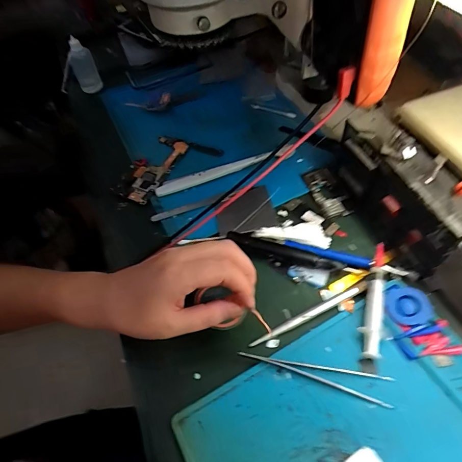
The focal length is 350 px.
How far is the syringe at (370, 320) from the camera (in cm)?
31.6
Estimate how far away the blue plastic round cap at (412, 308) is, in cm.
32.0
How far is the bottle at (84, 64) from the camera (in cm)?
57.3
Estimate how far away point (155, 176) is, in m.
0.459
